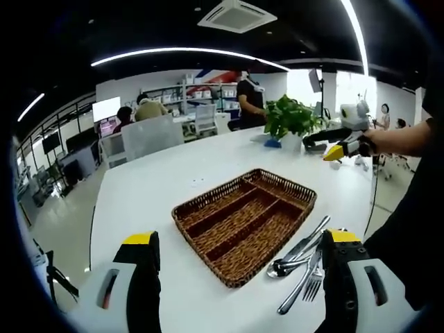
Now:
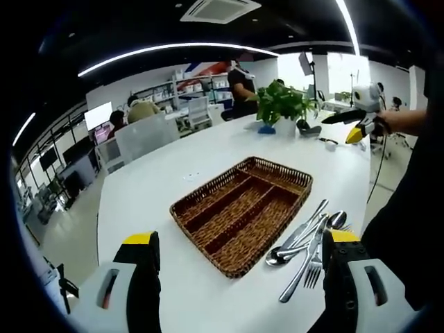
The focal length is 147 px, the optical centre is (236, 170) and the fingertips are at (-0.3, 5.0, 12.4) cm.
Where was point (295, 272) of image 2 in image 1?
[295, 284]
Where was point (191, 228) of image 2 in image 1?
[193, 233]
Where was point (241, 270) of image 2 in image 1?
[243, 279]
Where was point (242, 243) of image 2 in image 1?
[243, 253]
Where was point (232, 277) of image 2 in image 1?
[232, 286]
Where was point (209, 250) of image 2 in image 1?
[210, 257]
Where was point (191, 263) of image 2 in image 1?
[191, 268]
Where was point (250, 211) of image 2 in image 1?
[254, 222]
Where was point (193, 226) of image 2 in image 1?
[195, 232]
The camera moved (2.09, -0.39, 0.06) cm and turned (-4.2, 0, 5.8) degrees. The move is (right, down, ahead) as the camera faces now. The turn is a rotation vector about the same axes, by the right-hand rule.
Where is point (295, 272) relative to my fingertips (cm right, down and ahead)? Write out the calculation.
In image 1: (295, 284)
Lens distortion: too large to triangulate
Depth ≈ 22.2 cm
Right of the camera ≈ 11.7 cm
Down from the camera ≈ 20.1 cm
Offset = (right, down, depth) - fingertips = (11.7, 20.1, 22.2) - (-0.3, 5.0, 12.4) = (12.0, 15.1, 9.8) cm
Is that point where the fingertips would close? no
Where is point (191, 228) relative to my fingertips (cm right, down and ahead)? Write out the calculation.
In image 1: (193, 233)
Lens distortion: small
Without the rotation = (193, 233) rotated by (4.2, 0, -5.8) degrees = (200, 224)
Parallax in x = 200 - 191 = 9 px, too small to triangulate
Depth ≈ 33.8 cm
Right of the camera ≈ -11.2 cm
Down from the camera ≈ 14.6 cm
Offset = (right, down, depth) - fingertips = (-11.2, 14.6, 33.8) - (-0.3, 5.0, 12.4) = (-10.9, 9.6, 21.4) cm
Is that point where the fingertips would close? no
